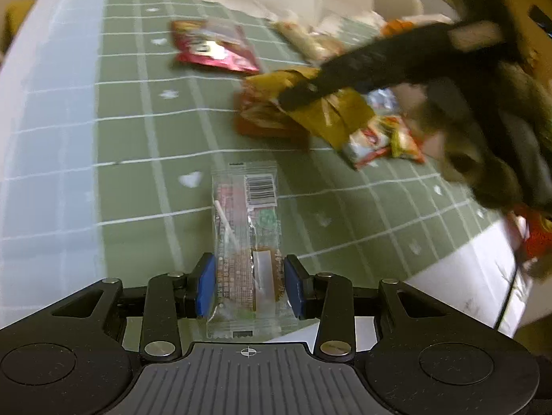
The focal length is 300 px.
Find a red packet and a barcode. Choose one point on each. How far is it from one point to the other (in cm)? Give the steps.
Red packet: at (211, 42), depth ≈ 30.1 cm
Barcode: at (260, 186), depth ≈ 16.8 cm
Difference across the image ≈ 16.8 cm
Depth difference = 30.1 - 16.8 = 13.3 cm
Straight-line distance = √(difference across the image² + depth difference²) = √(16.8² + 13.3²) = 21.4 cm
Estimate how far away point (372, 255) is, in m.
0.23
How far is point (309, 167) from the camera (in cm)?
26.5
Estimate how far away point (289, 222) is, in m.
0.23
